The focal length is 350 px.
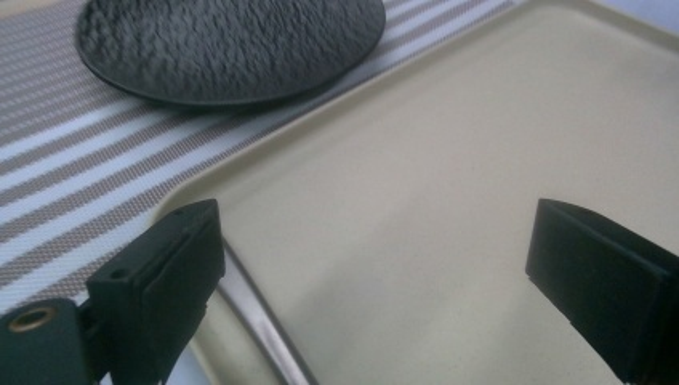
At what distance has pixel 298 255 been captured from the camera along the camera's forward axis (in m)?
0.162

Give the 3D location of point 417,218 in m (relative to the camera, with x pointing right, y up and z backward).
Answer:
(0.039, -0.013, -0.176)

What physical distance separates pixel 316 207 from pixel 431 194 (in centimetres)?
6.2

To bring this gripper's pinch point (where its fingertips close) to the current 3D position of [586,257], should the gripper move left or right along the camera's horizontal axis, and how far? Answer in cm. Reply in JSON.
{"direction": "right", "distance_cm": 4.3}

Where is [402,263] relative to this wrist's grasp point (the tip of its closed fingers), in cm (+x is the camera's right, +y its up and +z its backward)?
(2.0, -2.6, -4.9)

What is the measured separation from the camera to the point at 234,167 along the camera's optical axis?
180 millimetres

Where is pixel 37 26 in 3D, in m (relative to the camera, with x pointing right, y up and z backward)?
(-0.230, 0.127, -0.264)

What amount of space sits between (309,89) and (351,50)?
1.96 inches

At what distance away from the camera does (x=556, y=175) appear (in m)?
0.197

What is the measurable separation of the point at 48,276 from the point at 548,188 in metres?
0.251

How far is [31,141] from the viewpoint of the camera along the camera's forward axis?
19.7 cm

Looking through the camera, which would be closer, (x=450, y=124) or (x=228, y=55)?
(x=450, y=124)

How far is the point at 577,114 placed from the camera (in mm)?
227

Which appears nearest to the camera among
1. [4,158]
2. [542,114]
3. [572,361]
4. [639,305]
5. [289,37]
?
[639,305]

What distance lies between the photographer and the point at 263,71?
0.226m

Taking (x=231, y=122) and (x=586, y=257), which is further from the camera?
(x=231, y=122)

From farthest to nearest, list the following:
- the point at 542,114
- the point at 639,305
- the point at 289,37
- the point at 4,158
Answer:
the point at 289,37 > the point at 542,114 > the point at 4,158 > the point at 639,305

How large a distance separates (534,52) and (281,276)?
25.2 centimetres

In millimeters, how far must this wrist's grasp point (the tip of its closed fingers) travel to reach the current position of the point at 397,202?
70

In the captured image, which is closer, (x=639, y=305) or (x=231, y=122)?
(x=639, y=305)

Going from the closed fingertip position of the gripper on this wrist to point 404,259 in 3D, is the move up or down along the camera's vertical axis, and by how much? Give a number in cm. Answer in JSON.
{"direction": "down", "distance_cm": 2.4}

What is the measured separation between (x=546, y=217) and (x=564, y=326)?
9.5 centimetres

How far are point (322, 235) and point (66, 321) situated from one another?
0.392 feet

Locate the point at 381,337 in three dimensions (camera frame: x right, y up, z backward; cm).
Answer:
(1.7, -6.0, -14.4)

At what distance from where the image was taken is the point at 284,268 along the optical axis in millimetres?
158

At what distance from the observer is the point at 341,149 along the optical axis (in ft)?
0.652

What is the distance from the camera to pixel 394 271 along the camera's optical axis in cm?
16.0
